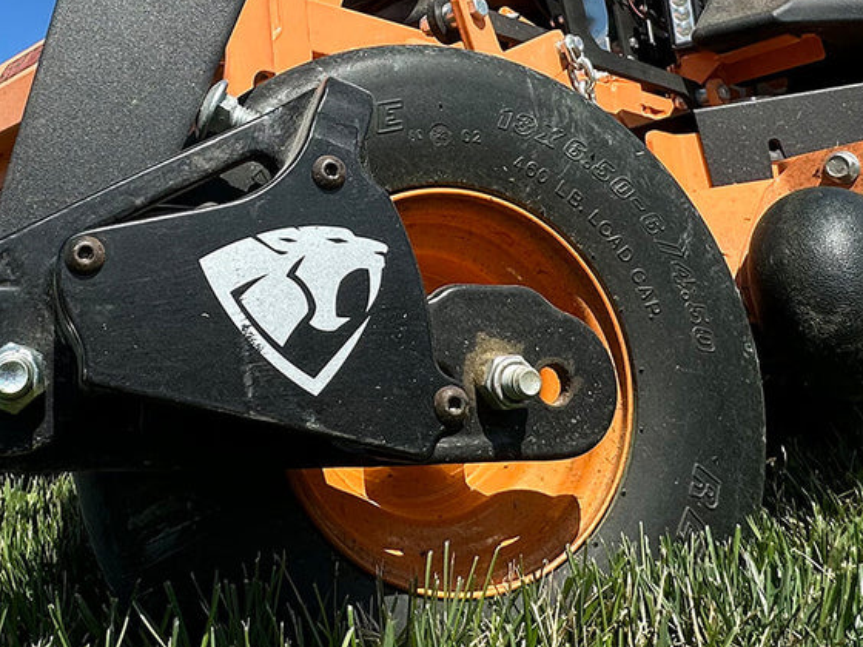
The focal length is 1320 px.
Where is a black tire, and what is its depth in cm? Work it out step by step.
Position in the image: (598, 224)
Endpoints: (108, 573), (692, 208)
Apparent size = sqrt((692 - 108)^2 + (573 - 208)^2) = 689 px
Physical size: about 36.8 cm
Depth = focal length * physical size / apparent size = 1320 * 36.8 / 689 = 70.5 cm
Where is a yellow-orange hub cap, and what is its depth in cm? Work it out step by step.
Position in the image: (480, 496)
Endpoints: (446, 595), (521, 211)
Apparent size = sqrt((521 - 446)^2 + (595 - 211)^2) = 391 px
Physical size: about 21.3 cm
Depth = focal length * physical size / apparent size = 1320 * 21.3 / 391 = 71.9 cm
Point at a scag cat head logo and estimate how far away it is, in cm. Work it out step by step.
Position in the image: (299, 296)
Endpoints: (204, 261), (366, 321)
Apparent size = sqrt((366 - 204)^2 + (321 - 261)^2) = 173 px
Physical size: about 7.1 cm
Depth = focal length * physical size / apparent size = 1320 * 7.1 / 173 = 54.2 cm
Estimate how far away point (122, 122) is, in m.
0.63
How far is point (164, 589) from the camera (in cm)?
63.9
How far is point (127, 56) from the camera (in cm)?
64.1
